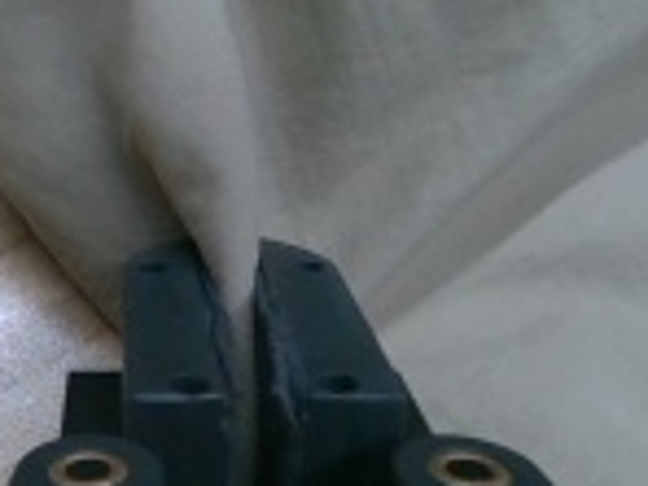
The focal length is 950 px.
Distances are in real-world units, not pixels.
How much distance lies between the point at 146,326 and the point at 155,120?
2.2 centimetres

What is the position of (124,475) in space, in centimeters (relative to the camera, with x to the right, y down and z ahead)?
(-1.5, 1.7, 6.8)

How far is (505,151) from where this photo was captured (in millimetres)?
114

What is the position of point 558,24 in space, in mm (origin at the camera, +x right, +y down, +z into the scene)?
(26, -25, 116)

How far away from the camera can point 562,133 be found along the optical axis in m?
0.121

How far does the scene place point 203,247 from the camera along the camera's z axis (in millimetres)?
95

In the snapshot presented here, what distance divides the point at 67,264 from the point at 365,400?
3.6 cm

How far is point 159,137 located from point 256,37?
17mm

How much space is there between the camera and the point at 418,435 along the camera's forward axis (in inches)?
3.16

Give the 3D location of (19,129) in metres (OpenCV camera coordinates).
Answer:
(-0.031, -0.012, 0.094)

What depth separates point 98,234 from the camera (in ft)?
0.311

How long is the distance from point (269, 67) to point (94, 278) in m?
0.029

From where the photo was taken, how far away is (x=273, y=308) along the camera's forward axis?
9.0cm

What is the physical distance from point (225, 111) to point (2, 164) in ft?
0.080

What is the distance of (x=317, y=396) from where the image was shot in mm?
77

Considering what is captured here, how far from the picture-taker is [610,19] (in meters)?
0.123

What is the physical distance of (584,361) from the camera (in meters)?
0.107
